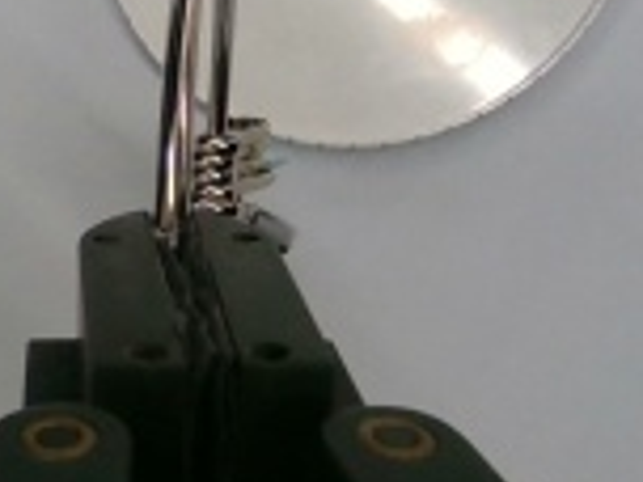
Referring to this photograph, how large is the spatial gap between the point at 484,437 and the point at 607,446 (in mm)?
38

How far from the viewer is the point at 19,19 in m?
0.319

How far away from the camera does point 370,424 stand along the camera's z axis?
0.256 ft

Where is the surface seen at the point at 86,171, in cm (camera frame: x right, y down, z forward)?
(-8.4, -2.5, 32.3)

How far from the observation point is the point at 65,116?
32.2cm

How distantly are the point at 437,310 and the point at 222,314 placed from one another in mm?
241

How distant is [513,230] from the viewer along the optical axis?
32.6cm

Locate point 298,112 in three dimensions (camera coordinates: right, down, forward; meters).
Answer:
(-0.009, -0.042, 0.309)

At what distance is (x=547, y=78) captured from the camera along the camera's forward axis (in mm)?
323

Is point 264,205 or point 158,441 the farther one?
point 264,205

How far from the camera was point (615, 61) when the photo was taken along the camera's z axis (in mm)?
323

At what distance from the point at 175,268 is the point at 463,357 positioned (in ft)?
0.730

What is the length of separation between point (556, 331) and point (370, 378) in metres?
0.061

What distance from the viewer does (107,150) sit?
1.059 feet

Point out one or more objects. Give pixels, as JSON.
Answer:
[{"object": "ring", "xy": [192, 86]}]

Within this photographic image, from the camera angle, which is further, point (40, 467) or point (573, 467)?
point (573, 467)

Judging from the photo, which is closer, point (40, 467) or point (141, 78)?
point (40, 467)

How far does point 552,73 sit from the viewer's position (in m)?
0.323
